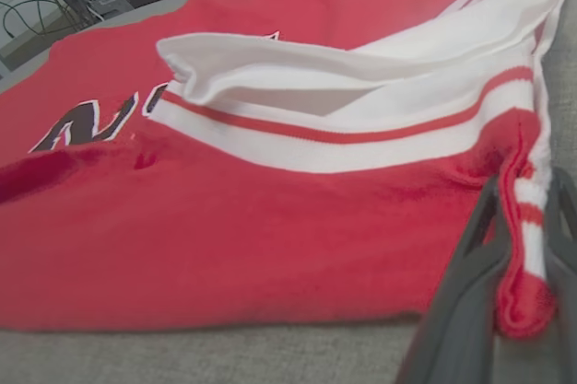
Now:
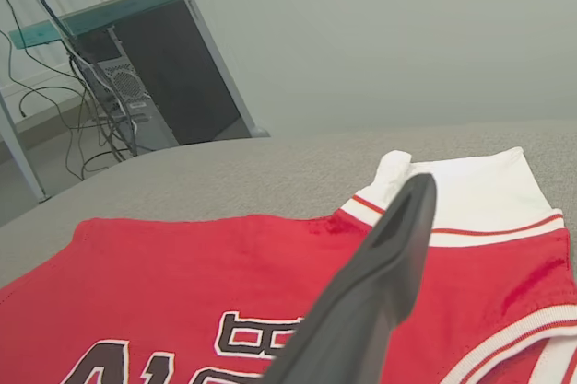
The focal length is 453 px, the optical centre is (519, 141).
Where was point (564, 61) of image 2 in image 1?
out of view
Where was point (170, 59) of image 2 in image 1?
out of view
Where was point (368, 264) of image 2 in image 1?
on the gripper
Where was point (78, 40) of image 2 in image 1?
out of view
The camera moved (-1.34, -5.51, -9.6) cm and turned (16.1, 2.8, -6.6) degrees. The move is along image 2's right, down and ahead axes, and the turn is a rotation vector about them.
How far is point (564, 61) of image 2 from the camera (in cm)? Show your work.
In image 1: out of view, so can't triangulate
Estimated depth ≈ 70.6 cm
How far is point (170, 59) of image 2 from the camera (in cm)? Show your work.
In image 1: out of view, so can't triangulate
Estimated depth ≈ 125.6 cm
